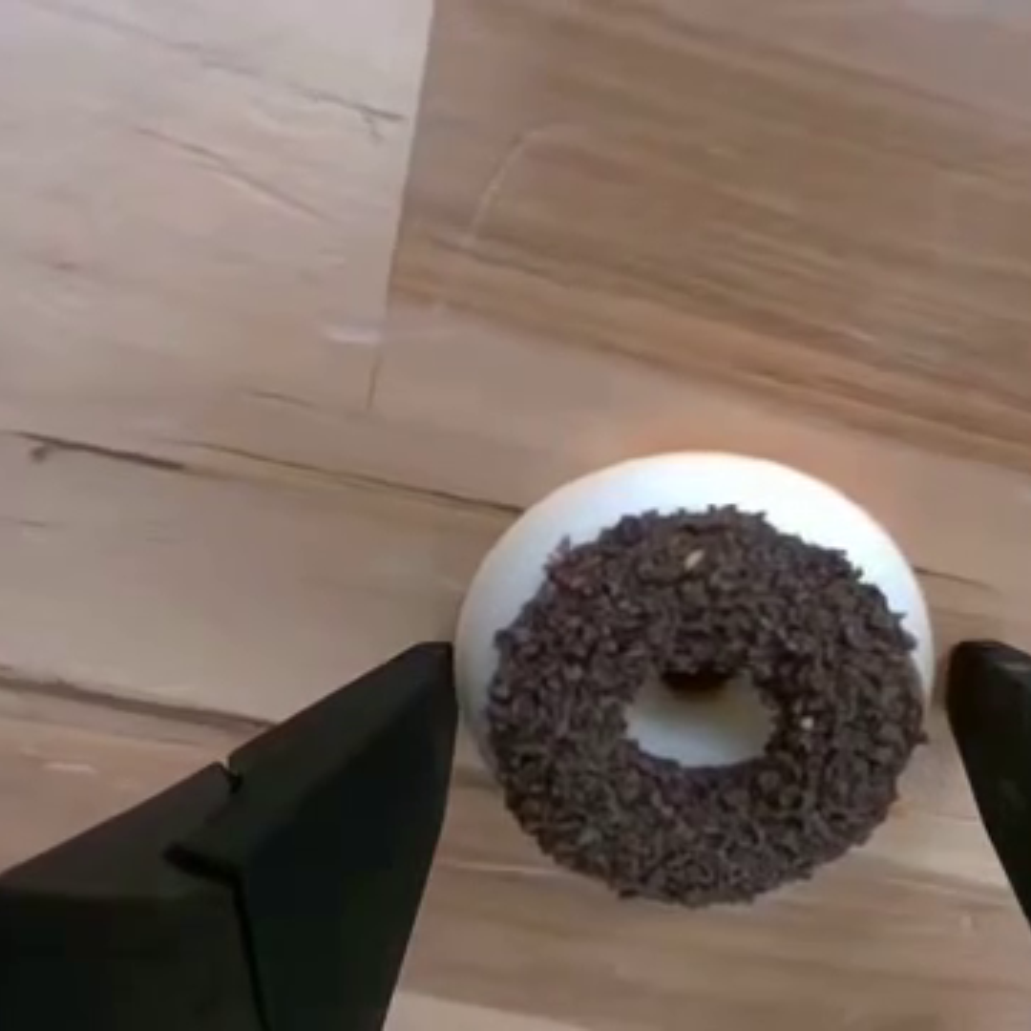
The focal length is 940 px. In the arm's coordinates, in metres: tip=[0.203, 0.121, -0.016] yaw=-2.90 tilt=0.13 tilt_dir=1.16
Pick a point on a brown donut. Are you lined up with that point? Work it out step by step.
Brown donut: at (694, 597)
Going straight down, the gripper lands at: (722, 678)
Gap right in the image ≈ -0.003 m
Gap up in the image ≈ 0.020 m
Image right, in the arm's axes = (cos(yaw), sin(yaw)) = (cos(-2.90), sin(-2.90)) = (-0.971, -0.239)
Image up, in the arm's axes = (-sin(yaw), cos(yaw)) = (0.239, -0.971)
Move = gap right · image right + gap up · image up = -0.003 · (-0.971, -0.239) + 0.020 · (0.239, -0.971) = (0.008, -0.019) m
Target = tip + move = (0.203, 0.121) + (0.008, -0.019) = (0.211, 0.102) m
Distance to move = √(0.008² + (-0.019)²) = 0.021 m
Lined up (within 0.02 m)? 0.021 ≥ 0.02, so no
